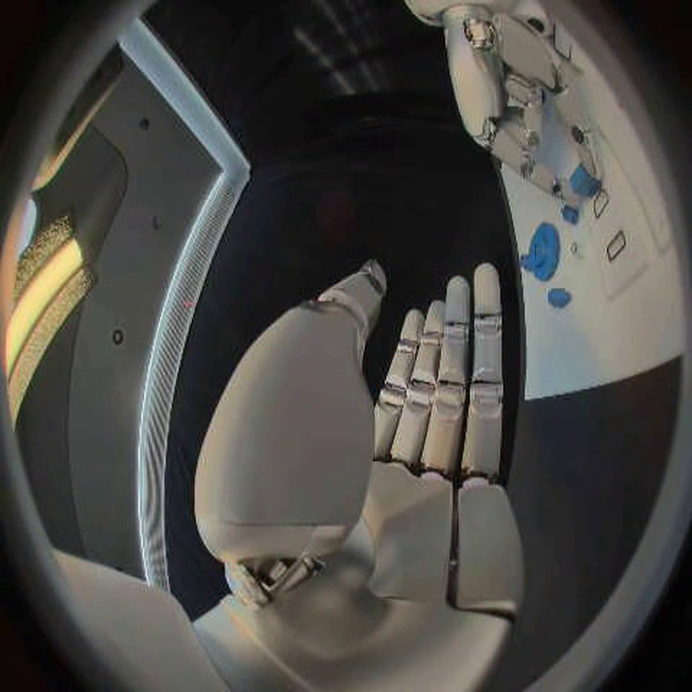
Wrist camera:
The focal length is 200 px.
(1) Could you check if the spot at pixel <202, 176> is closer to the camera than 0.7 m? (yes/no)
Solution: no
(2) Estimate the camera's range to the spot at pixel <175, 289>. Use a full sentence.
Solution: In camera coordinates, the spot at pixel <175, 289> has a depth of 1.06 m.
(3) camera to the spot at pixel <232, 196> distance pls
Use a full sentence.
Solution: Seen from the camera, the spot at pixel <232, 196> lies at a depth of 1.45 m.
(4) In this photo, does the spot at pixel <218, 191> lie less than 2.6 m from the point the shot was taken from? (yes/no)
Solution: yes
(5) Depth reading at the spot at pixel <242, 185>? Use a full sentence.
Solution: From the lens, the spot at pixel <242, 185> is about 1.52 m away.
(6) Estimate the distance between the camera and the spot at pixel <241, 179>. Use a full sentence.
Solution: The distance from the camera to the spot at pixel <241, 179> is 1.53 m.
